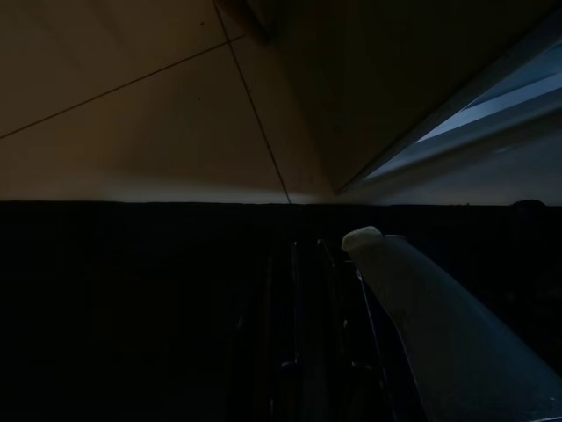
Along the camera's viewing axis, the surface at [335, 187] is 0.554 m out.
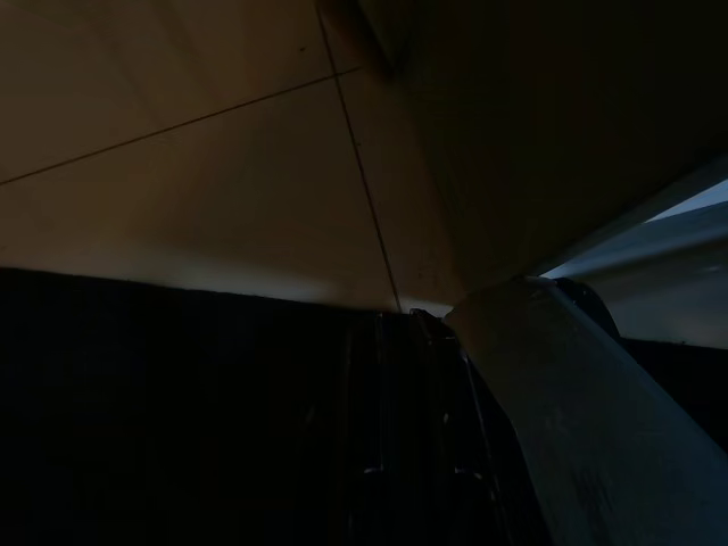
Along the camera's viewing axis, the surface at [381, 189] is 0.523 m out.
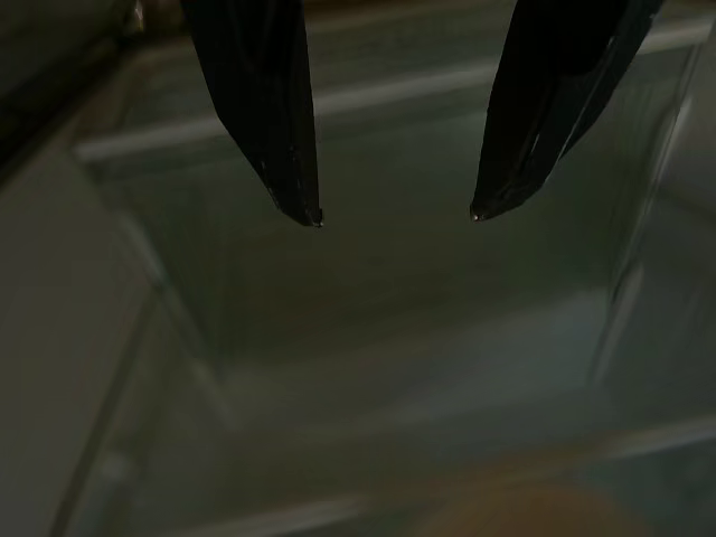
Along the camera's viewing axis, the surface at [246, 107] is 0.070 m out.
